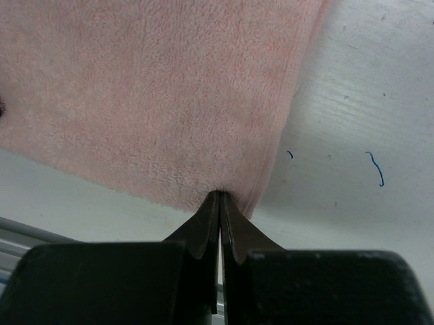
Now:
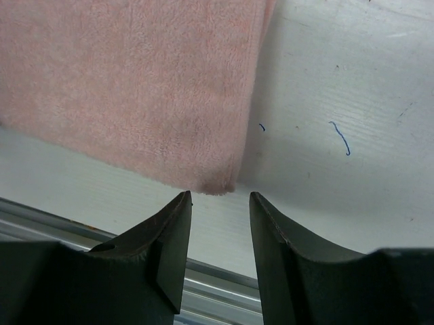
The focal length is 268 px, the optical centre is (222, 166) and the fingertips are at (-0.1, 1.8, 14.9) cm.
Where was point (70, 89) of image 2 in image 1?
[66, 109]
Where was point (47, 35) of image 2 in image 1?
[37, 46]
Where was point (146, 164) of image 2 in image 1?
[157, 191]
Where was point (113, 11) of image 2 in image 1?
[122, 24]
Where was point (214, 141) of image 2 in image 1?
[235, 171]
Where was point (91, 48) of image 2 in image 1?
[92, 64]
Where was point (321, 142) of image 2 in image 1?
[353, 172]
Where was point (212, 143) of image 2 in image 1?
[232, 173]
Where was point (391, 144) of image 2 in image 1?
[431, 177]
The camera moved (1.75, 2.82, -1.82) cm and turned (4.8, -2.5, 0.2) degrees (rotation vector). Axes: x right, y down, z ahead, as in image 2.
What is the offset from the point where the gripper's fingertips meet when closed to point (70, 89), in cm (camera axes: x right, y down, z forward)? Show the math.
In image 1: (66, 109)
Lens distortion: small
Corrected for the turn = (66, 109) rotated by (-4.8, 2.5, -0.2) degrees = (83, 134)
Disparity in y = 134 - 89 = 45 px
Pixels from centre = 134 - 166 = -32 px
Depth = (focal length * move down - pixels from centre * move ahead) / disparity = (268 * 2.82 - (-32) * (-1.82)) / 45 = (755.76 - 58.24) / 45 = 697.52 / 45 = 15.5 cm
Right of the camera = (x - centre x) * depth / focal length = (70 - 222) * 15.5 / 268 = -8.8 cm
Down from the camera = (y - centre y) * depth / focal length = (89 - 166) * 15.5 / 268 = -4.5 cm
From the fingertips = (right, down, depth) - fingertips = (-8.8, -4.5, 15.5) - (-0.1, 1.8, 14.9) = (-8.7, -6.3, 0.6) cm
Between the fingers? no
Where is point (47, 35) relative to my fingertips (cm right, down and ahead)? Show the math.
In image 1: (37, 46)
Lens distortion: small
Corrected for the turn = (37, 46) rotated by (-4.8, 2.5, -0.2) degrees = (59, 76)
Disparity in y = 76 - 35 = 41 px
Pixels from centre = 76 - 166 = -90 px
Depth = (focal length * move down - pixels from centre * move ahead) / disparity = (268 * 2.82 - (-90) * (-1.82)) / 41 = (755.76 - 163.8) / 41 = 591.96 / 41 = 14.4 cm
Right of the camera: about -9.6 cm
Down from the camera: about -7.2 cm
From the fingertips = (right, down, depth) - fingertips = (-9.6, -7.2, 14.4) - (-0.1, 1.8, 14.9) = (-9.5, -9.0, -0.5) cm
Between the fingers? no
